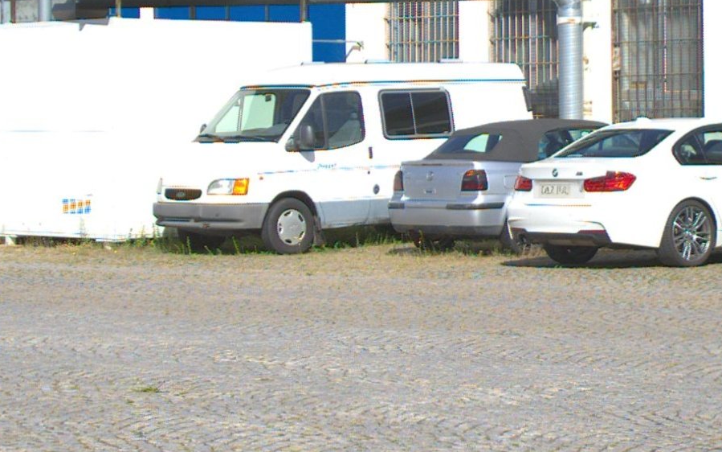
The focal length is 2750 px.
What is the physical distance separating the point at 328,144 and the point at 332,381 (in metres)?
15.4

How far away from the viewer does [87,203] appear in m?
33.0

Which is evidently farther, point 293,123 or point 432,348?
point 293,123

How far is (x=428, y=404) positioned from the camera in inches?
550

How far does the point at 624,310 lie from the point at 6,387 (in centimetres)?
657

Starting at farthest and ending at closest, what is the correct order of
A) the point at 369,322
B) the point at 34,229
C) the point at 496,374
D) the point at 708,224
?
the point at 34,229
the point at 708,224
the point at 369,322
the point at 496,374

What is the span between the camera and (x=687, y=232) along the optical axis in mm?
26187

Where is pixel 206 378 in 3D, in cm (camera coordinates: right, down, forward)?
(-86, 84, 1528)

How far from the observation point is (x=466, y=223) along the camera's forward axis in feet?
94.7

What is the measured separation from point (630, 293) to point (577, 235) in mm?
3878

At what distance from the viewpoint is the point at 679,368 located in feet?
52.3

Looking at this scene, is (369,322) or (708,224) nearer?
(369,322)

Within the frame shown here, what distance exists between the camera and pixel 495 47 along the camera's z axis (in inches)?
1517

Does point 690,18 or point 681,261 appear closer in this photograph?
point 681,261

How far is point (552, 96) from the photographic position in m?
32.6

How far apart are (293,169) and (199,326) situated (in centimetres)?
1175

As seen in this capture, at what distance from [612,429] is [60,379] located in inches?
140

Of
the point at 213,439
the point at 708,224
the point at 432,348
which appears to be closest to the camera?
the point at 213,439

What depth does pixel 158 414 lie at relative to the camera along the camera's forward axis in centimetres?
1371

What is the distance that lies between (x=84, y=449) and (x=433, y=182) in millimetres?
17481

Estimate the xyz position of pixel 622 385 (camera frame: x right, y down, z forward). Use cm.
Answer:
(142, 86, 1498)

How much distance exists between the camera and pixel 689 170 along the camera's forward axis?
26.3 metres

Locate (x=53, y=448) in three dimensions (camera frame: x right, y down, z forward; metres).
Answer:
(-1.37, 0.98, 12.26)
